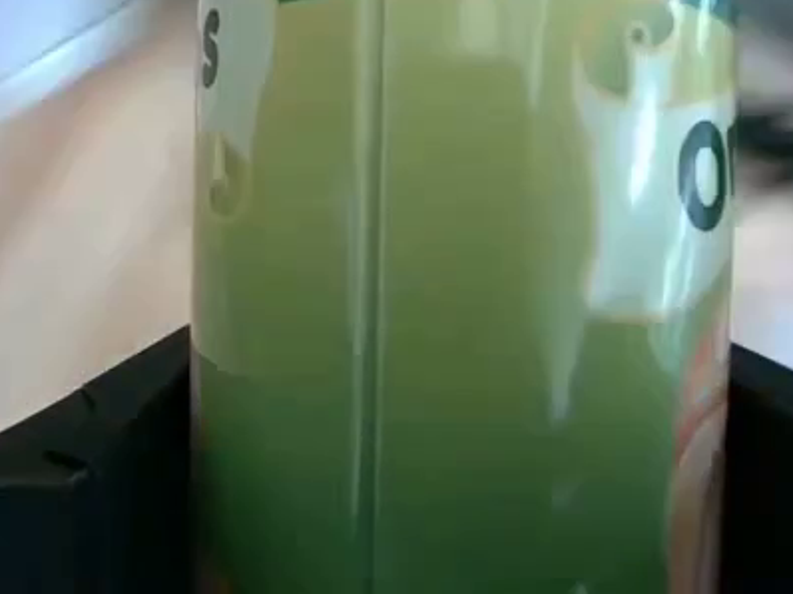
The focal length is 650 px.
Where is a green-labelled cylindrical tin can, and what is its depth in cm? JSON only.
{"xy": [465, 218], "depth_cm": 6.1}
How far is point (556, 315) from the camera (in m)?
0.06
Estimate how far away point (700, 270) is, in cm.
6.8
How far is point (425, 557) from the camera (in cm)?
6.1
